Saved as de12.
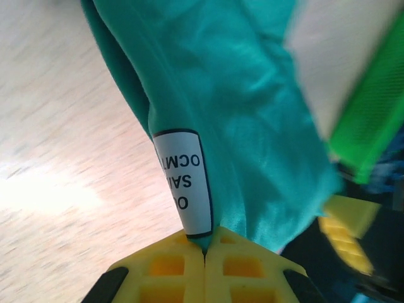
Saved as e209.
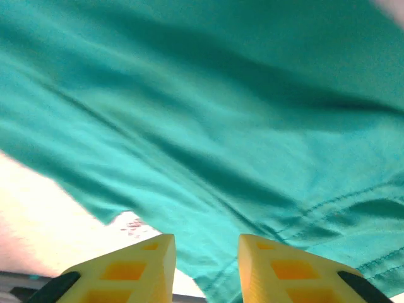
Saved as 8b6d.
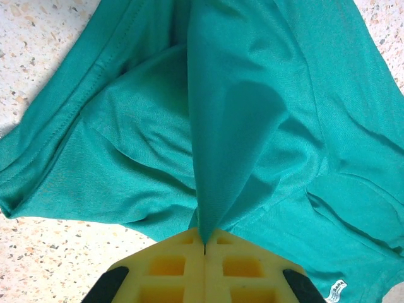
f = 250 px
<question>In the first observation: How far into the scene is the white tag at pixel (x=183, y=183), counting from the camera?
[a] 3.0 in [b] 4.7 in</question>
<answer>a</answer>
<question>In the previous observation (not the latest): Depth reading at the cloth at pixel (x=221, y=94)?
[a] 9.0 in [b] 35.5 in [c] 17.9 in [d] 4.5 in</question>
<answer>d</answer>
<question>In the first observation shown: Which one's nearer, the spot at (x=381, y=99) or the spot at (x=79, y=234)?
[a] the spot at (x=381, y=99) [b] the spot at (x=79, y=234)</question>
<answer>b</answer>
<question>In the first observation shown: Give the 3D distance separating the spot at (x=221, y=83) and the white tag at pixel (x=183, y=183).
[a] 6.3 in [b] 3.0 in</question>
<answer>a</answer>
